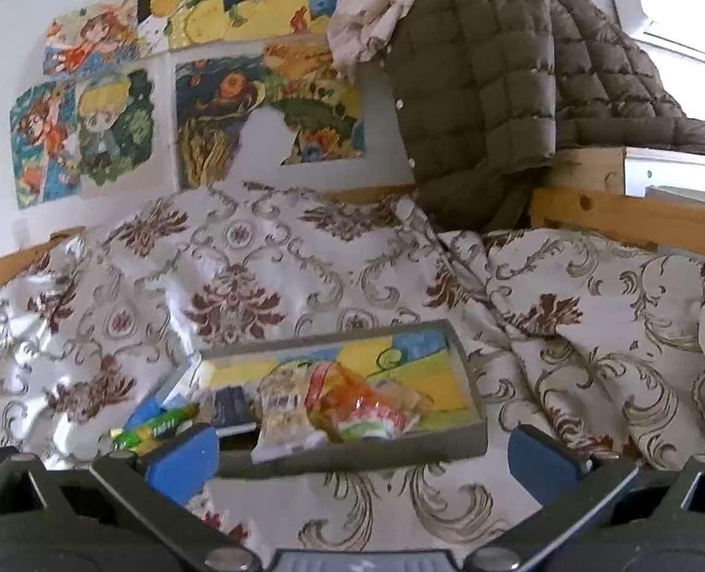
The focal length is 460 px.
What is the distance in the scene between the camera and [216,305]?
71.7 centimetres

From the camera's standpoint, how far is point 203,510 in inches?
13.08

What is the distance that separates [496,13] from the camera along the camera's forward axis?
0.737 metres

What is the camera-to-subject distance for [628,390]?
32.5 centimetres

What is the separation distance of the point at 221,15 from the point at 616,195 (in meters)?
1.141

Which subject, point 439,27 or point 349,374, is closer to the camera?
point 349,374

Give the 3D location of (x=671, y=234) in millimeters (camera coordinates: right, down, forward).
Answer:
(389, -71, 456)

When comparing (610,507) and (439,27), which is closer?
(610,507)

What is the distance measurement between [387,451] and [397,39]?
2.991 feet

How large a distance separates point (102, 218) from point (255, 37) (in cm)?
68.5

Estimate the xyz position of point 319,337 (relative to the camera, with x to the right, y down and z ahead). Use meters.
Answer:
(-0.045, 0.070, 0.614)

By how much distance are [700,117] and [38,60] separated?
2421 mm

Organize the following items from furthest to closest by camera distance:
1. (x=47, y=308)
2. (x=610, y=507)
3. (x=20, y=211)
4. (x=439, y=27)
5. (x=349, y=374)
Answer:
1. (x=20, y=211)
2. (x=439, y=27)
3. (x=47, y=308)
4. (x=349, y=374)
5. (x=610, y=507)

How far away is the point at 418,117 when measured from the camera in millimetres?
947

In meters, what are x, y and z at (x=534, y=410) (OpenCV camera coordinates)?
(0.175, 0.117, 0.399)

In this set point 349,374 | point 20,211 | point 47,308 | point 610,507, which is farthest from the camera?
point 20,211

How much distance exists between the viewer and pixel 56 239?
3.582 ft

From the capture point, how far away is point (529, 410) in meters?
0.404

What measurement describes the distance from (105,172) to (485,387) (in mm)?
1206

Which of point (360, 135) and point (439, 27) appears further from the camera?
point (360, 135)

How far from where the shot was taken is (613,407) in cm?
35.6

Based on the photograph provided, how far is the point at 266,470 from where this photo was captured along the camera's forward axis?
1.198 ft

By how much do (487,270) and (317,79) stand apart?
82.8 centimetres
